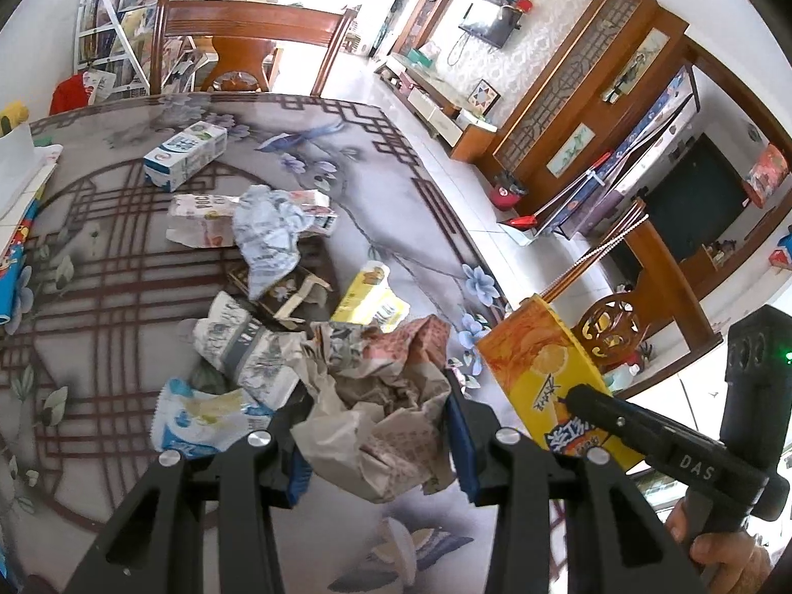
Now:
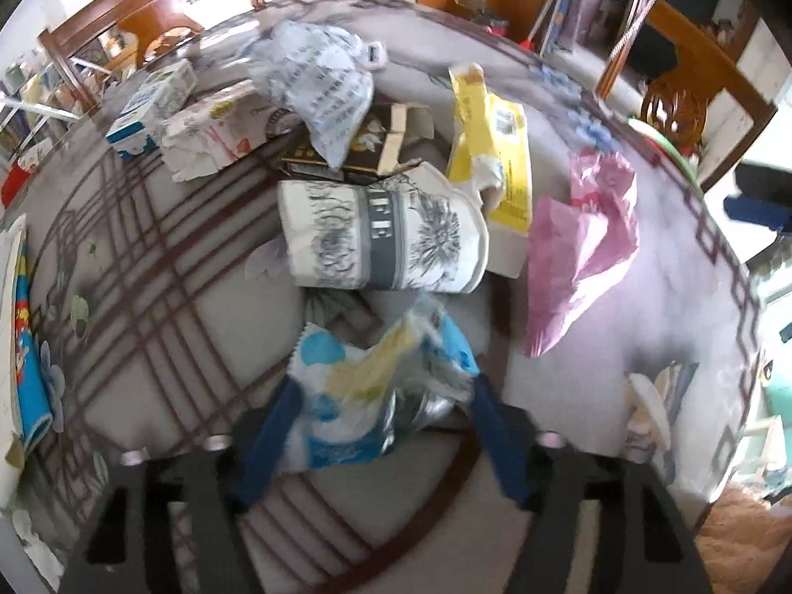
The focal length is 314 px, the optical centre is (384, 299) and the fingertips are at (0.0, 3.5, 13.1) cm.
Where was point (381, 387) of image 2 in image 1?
[219, 418]
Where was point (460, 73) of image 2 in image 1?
[366, 270]
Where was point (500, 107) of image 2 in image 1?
[387, 302]
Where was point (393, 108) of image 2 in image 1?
[307, 278]
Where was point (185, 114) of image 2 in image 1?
[191, 204]
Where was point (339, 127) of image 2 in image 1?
[263, 278]
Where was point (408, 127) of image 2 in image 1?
[310, 294]
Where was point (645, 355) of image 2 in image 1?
[410, 511]
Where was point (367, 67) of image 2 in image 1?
[317, 230]
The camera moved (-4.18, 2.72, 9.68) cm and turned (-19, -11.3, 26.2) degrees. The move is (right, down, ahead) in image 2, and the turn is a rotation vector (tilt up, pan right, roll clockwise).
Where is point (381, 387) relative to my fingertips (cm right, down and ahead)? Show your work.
In image 1: (219, 418)
Lens distortion: too large to triangulate
Estimated depth ≈ 10.8 cm
Right of the camera = (x − centre x) × depth / focal length = (381 − 384) × 10.8 / 314 = -0.1 cm
Down from the camera = (y − centre y) × depth / focal length = (387 − 299) × 10.8 / 314 = 3.0 cm
Offset = (right, down, depth) − fingertips = (-0.1, 3.0, 10.8) − (0.0, 3.5, 13.1) = (-0.1, -0.5, -2.3) cm
If I closed now, would that point be between the fingertips? yes
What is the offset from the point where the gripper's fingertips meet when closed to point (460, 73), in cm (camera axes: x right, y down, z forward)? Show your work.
In image 1: (366, 270)
Lens distortion: too large to triangulate
Estimated depth ≈ 15.4 cm
Right of the camera ≈ 4.7 cm
Down from the camera ≈ -14.0 cm
Offset = (right, down, depth) − fingertips = (4.7, -14.0, 15.4) − (0.0, 3.5, 13.1) = (4.7, -17.5, 2.3) cm
If I closed now, would that point be between the fingertips? no
